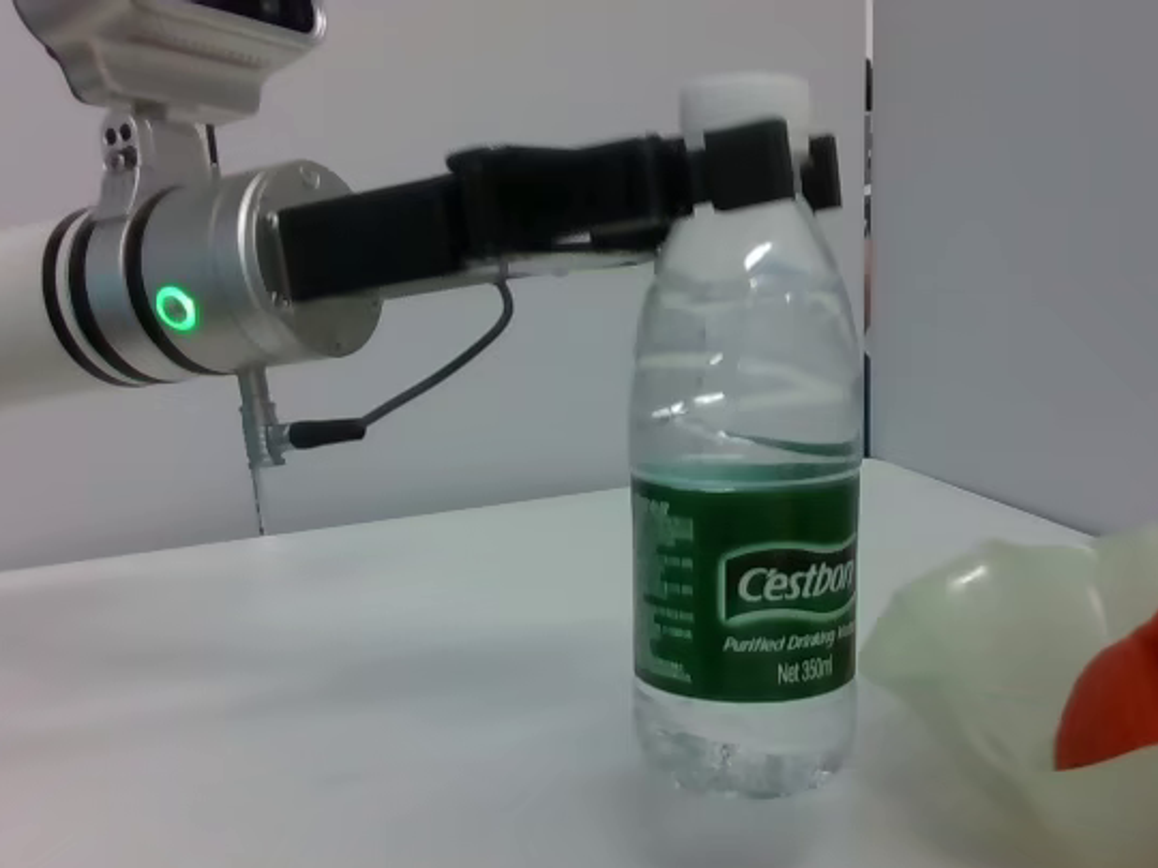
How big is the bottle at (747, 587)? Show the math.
Physical span ≈ 14.9 cm
Edges: (747, 208), (747, 794)
Span in the image = 794 - 208 = 586 px
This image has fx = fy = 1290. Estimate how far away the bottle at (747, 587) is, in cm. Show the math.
Distance = focal length × physical span / span in the image = 1290 × 14.9 / 586 = 32.8 cm
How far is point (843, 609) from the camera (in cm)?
33.7
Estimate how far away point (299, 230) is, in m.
0.341
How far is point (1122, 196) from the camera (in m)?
0.646
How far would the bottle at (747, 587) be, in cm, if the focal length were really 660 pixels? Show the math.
Distance = focal length × physical span / span in the image = 660 × 14.9 / 586 = 16.8 cm
